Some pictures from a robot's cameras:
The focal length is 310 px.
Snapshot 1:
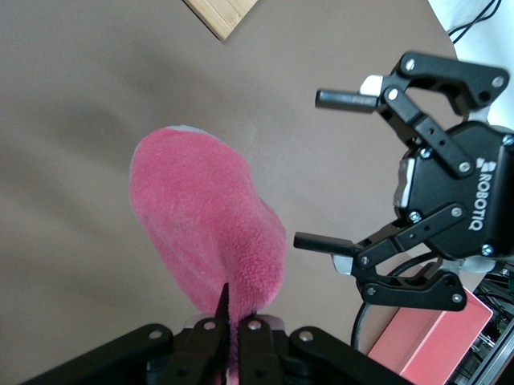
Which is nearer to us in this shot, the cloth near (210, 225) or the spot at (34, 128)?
The cloth near (210, 225) is the nearer one.
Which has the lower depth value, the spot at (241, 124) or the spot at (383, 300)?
the spot at (383, 300)
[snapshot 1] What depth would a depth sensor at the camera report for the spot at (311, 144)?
22.9 inches, roughly.
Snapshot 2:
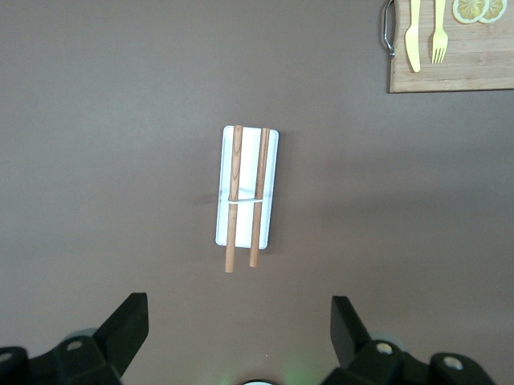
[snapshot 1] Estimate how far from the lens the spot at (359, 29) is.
21.9 inches from the camera.
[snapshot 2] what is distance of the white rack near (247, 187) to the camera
About 21.9 inches.
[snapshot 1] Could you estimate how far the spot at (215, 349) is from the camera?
Close to 4.1 inches.
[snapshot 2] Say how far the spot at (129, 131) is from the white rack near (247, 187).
Somewhere around 10.3 inches.
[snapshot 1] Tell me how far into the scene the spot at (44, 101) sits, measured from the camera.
The spot at (44, 101) sits about 15.5 inches away.
